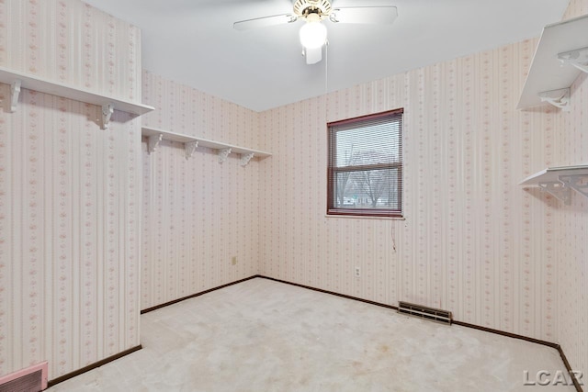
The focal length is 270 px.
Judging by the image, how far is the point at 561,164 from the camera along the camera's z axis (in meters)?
2.07

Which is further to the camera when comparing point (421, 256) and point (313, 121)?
point (313, 121)

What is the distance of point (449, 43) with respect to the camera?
7.80ft

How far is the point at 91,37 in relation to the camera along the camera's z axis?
1955 millimetres

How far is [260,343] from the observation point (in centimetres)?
225

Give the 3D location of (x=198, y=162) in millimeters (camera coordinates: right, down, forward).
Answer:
(-1194, -427, 3439)

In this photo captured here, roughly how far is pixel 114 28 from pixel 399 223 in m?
3.07

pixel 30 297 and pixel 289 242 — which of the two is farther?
pixel 289 242

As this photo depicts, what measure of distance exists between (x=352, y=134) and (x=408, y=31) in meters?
1.32

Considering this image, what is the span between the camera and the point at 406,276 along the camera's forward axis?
2.89 metres

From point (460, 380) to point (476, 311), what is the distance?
0.93 m

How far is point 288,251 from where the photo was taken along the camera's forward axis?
389cm

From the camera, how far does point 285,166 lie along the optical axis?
396cm

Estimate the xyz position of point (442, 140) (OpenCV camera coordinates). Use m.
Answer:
(1.47, -0.54, 2.71)

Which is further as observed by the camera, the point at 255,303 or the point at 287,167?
the point at 287,167

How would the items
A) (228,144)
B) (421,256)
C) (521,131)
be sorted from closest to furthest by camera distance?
1. (521,131)
2. (421,256)
3. (228,144)

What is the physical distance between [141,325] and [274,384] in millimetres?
1545

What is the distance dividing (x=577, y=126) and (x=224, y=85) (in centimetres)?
318

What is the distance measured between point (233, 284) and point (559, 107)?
3.80m

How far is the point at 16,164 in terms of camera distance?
1.66m

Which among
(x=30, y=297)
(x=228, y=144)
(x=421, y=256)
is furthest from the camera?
(x=228, y=144)

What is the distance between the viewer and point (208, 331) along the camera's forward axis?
2451 millimetres

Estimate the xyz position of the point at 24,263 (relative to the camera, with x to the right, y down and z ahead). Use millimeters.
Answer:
(-1659, 413, 1685)
